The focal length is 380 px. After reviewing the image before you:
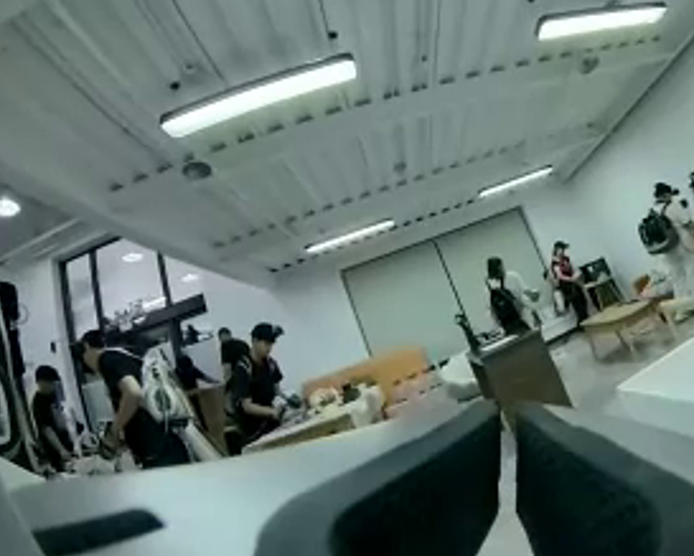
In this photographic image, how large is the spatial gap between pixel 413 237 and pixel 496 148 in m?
1.820

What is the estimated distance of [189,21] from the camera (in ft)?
6.277

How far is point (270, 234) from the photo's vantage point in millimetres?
5161

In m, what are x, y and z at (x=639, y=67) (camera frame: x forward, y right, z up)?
(3.085, 3.222, 2.445)

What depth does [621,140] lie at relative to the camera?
4200mm

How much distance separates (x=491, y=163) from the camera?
4.663 m

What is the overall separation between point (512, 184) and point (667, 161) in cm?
215.2

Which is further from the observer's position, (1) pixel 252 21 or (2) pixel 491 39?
(2) pixel 491 39

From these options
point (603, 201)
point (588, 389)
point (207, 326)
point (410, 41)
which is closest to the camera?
point (410, 41)

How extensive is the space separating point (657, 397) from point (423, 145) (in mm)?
3608

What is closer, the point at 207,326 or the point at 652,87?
the point at 652,87

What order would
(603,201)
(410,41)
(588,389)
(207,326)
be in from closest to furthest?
(410,41)
(588,389)
(603,201)
(207,326)

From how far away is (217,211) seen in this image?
428.3cm

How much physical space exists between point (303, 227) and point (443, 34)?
322.0 centimetres

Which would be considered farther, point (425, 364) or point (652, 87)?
point (425, 364)

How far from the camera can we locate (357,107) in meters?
3.008

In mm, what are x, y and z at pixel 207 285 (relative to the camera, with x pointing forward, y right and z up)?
(6582, -2253, -151)

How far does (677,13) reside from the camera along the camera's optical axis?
2.173 metres

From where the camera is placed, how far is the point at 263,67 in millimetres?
2395

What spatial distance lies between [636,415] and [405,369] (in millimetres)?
4900

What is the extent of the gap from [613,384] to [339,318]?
4.070m

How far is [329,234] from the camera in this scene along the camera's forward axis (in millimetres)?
5199

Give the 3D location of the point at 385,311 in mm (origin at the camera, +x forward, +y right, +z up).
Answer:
(5759, 538, -487)
